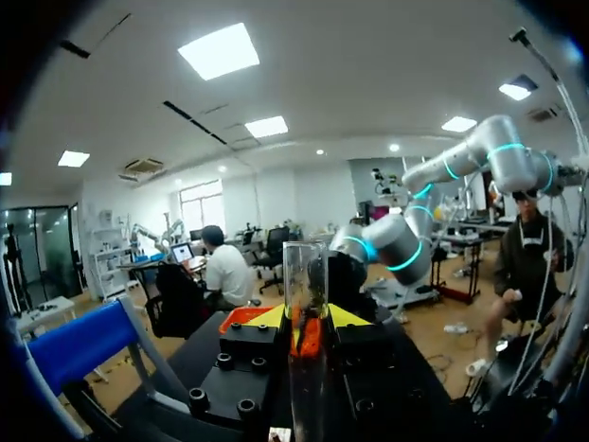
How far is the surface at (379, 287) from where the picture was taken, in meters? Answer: Roughly 2.236 m.
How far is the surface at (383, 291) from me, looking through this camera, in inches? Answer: 84.0 in.
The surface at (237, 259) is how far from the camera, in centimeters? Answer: 178.5 cm from the camera.
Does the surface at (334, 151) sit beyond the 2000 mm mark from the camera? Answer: Yes.
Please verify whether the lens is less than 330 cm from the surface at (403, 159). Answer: No.
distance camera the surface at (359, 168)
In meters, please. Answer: I'd say 5.063 m.
